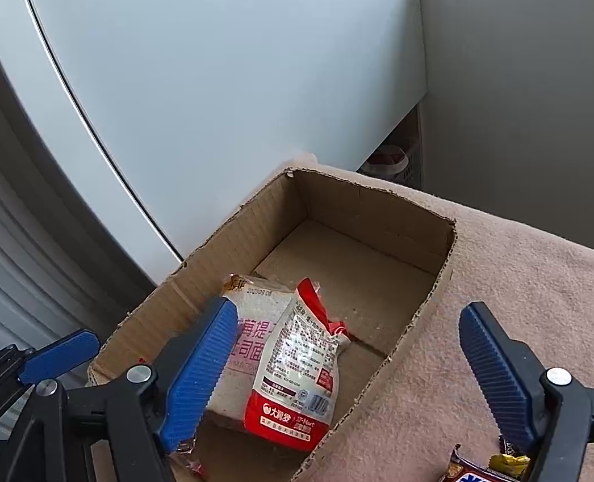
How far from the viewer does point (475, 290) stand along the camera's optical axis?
0.810 ft

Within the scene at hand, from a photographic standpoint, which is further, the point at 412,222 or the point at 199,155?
the point at 199,155

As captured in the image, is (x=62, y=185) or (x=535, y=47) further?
(x=535, y=47)

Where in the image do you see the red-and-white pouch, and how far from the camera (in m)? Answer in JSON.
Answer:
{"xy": [297, 364], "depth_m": 0.201}

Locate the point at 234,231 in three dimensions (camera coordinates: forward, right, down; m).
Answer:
(0.292, -0.053, -0.007)

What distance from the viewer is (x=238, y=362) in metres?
0.220

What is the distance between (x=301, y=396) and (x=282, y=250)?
0.509ft

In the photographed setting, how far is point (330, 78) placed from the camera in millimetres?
442

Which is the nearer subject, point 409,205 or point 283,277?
point 409,205

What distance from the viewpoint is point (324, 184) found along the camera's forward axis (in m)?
0.298

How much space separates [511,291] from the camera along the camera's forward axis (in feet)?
0.769

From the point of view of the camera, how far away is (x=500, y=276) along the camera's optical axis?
0.245 m

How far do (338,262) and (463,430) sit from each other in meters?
0.172

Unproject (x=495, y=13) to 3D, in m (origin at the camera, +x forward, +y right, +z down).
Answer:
(0.453, 0.347, -0.410)

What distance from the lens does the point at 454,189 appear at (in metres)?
0.835

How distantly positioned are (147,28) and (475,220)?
1.111 ft

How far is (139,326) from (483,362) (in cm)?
24.4

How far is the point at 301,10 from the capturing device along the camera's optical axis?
354 mm
